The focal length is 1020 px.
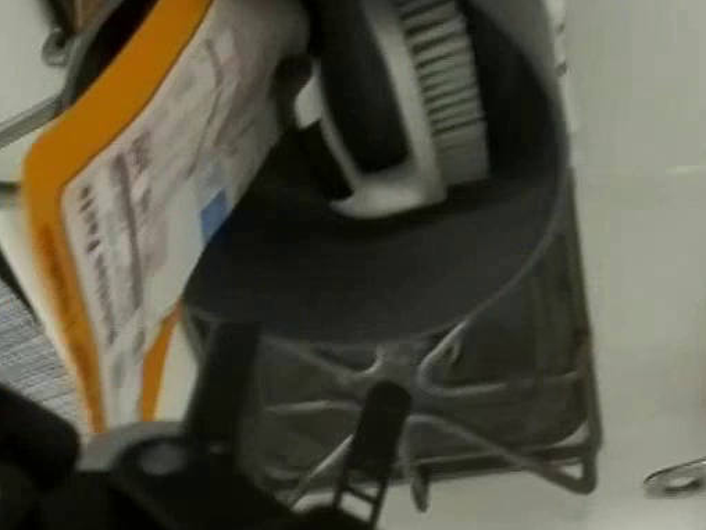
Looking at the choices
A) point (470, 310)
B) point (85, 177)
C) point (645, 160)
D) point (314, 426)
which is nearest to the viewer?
point (85, 177)

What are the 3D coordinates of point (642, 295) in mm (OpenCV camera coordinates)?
(155, 16, 545)

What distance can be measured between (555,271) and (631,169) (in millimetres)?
69

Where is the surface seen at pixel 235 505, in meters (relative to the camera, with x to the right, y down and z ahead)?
(-0.013, 0.026, 0.109)

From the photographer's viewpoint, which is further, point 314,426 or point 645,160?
point 314,426

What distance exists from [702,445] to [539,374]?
12.0cm

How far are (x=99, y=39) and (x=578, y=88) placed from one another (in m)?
0.24

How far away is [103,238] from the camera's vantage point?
23.7 cm

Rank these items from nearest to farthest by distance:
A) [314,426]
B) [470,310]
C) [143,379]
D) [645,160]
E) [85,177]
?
[85,177]
[143,379]
[470,310]
[645,160]
[314,426]

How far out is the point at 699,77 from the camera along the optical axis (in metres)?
0.47

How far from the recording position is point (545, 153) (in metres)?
0.35

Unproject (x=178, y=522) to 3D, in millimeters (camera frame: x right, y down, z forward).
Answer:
(-18, 27, 106)

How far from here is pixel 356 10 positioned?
357 millimetres

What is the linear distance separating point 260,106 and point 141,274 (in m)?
0.10

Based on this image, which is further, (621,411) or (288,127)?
(621,411)

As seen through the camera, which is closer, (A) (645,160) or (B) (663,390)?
(A) (645,160)

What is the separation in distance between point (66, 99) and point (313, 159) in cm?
9.7

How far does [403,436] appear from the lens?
579 millimetres

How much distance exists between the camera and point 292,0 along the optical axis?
352 mm

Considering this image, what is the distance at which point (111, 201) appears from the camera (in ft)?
0.77

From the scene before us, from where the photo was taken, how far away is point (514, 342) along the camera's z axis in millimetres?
562

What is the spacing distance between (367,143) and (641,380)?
27.0cm

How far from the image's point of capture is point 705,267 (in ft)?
1.75
